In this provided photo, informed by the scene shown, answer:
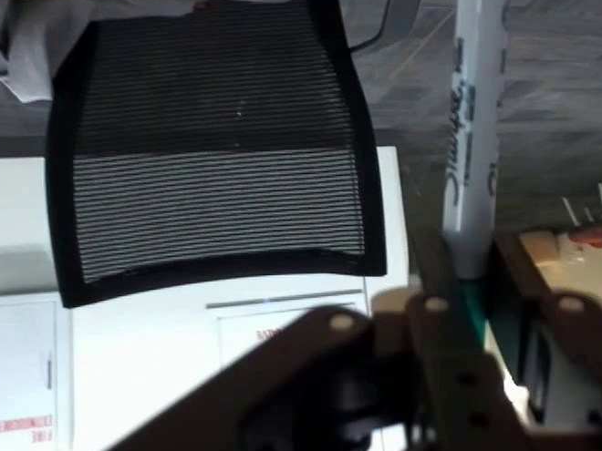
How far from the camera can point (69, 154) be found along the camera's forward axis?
939mm

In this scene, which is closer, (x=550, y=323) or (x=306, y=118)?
(x=550, y=323)

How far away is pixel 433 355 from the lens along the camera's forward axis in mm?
104

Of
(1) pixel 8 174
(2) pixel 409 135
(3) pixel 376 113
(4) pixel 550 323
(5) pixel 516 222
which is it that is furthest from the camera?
(5) pixel 516 222

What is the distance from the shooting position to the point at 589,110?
3276mm

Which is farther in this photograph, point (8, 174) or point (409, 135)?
point (409, 135)

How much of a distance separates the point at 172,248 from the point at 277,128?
0.226 meters

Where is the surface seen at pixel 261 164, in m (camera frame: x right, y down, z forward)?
(-0.056, -0.088, 0.957)

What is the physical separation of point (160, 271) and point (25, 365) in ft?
6.798

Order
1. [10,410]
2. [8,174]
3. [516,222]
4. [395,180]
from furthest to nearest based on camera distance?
1. [516,222]
2. [395,180]
3. [8,174]
4. [10,410]

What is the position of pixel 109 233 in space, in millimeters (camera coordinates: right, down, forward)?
(-264, 11, 947)

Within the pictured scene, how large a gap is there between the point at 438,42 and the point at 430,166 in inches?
66.15

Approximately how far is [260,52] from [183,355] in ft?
6.927

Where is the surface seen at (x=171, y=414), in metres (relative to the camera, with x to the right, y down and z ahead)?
(-0.019, 0.027, 0.099)

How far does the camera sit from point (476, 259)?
15.3 centimetres

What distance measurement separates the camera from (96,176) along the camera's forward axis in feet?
3.095

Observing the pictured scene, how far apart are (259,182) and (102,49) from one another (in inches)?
11.25

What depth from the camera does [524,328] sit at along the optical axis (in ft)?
0.438

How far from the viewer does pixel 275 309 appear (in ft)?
9.898

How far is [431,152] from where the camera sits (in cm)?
381.9

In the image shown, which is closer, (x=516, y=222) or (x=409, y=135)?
(x=409, y=135)

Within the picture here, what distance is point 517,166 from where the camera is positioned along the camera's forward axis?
164.90 inches

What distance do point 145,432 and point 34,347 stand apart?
114.61 inches
